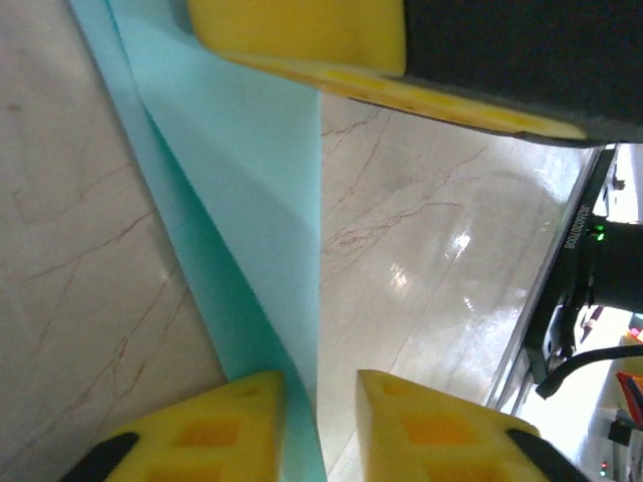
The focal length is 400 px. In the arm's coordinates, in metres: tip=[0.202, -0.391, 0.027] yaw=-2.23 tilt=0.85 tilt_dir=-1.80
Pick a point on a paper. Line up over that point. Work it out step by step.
Paper: pixel (251, 200)
Going straight down, the gripper lands at: (299, 381)
Offset right in the image ≈ -0.014 m
Offset up in the image ≈ 0.045 m
Image right, in the arm's axes = (cos(yaw), sin(yaw)) = (cos(-2.23), sin(-2.23)) = (-0.612, -0.790)
Image up, in the arm's axes = (-sin(yaw), cos(yaw)) = (0.790, -0.612)
Move = offset right * image right + offset up * image up = -0.014 * (-0.612, -0.790) + 0.045 * (0.790, -0.612) = (0.044, -0.016) m
Goal = tip + move = (0.202, -0.391) + (0.044, -0.016) = (0.246, -0.407) m
Length of the move = sqrt(0.044^2 + (-0.016)^2) = 0.047 m
Lined up before moving (within 0.02 m)? 0.047 >= 0.02, so no
